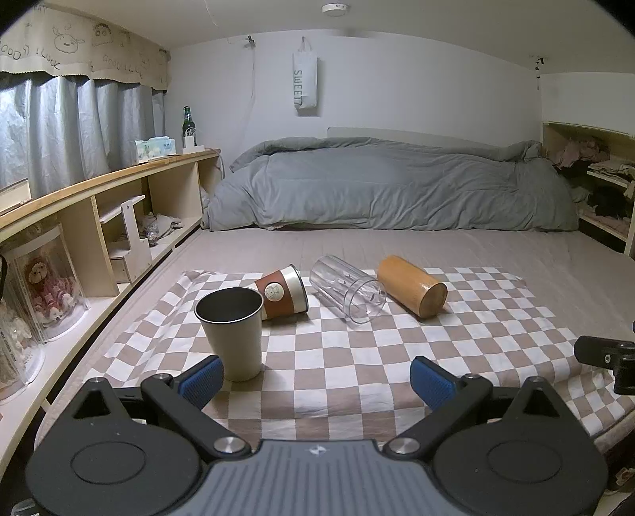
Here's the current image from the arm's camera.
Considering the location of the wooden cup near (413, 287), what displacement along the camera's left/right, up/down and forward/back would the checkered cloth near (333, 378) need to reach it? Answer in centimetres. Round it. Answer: 14 centimetres right, 12 centimetres up, 10 centimetres forward
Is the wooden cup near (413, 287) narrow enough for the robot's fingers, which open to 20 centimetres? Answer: yes
